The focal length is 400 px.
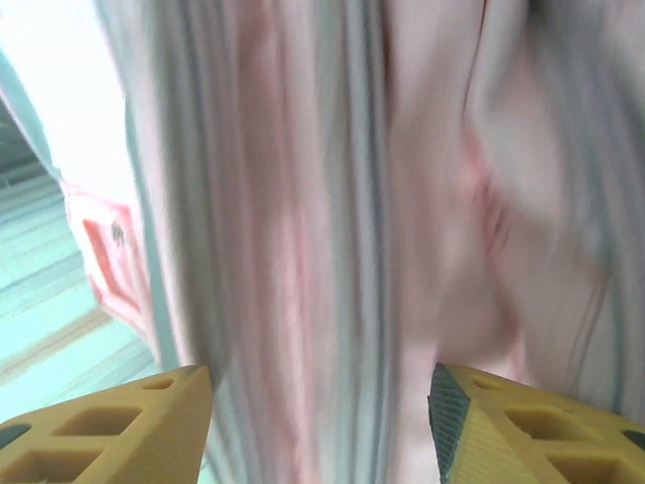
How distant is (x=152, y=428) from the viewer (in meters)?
0.064

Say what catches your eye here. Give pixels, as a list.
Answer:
- backpack (333, 203)

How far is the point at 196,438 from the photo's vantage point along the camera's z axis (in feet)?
0.273

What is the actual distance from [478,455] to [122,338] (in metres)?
0.724

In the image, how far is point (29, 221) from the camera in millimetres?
654

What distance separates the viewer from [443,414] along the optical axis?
0.280 ft

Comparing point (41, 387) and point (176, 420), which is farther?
point (41, 387)

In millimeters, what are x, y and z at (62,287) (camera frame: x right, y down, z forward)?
(-437, 79, 652)

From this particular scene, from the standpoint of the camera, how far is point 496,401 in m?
0.072

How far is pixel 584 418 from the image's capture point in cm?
6.6

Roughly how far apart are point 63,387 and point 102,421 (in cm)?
68.7

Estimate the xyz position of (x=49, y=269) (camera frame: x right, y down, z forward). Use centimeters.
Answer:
(-45.8, 4.8, 65.0)

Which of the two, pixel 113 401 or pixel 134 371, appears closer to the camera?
pixel 113 401

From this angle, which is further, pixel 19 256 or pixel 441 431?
pixel 19 256

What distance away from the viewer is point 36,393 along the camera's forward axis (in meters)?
0.597

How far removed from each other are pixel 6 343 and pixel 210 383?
69.4 cm

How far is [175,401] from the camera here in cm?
7.3
